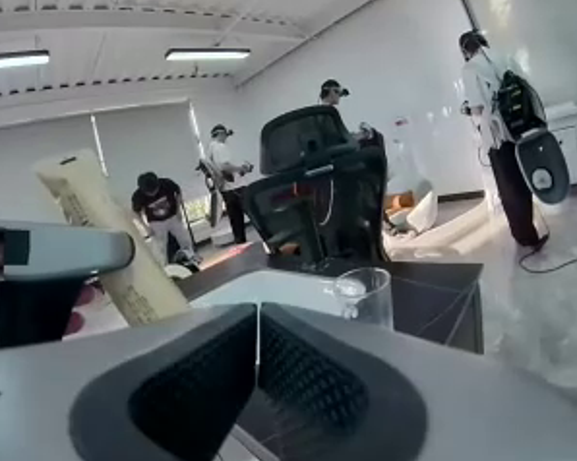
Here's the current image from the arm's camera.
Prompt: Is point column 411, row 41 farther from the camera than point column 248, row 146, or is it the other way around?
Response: point column 248, row 146

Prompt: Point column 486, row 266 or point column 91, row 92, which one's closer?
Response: point column 486, row 266

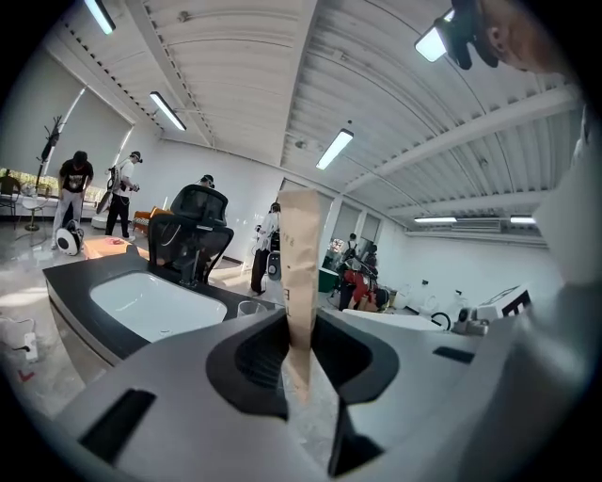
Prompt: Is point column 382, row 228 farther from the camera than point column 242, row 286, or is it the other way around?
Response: point column 382, row 228

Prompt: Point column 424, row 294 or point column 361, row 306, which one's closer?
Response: point column 361, row 306

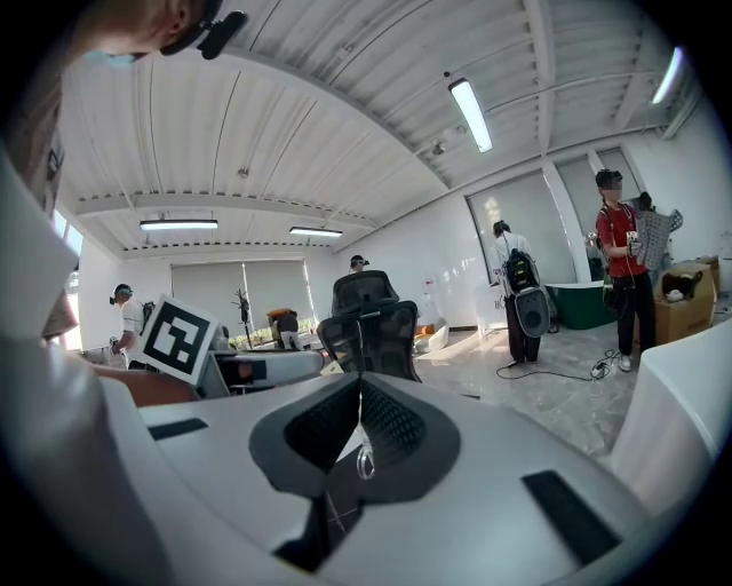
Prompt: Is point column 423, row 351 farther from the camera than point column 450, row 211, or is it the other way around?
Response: point column 450, row 211

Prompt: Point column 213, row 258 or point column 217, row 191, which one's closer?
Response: point column 217, row 191

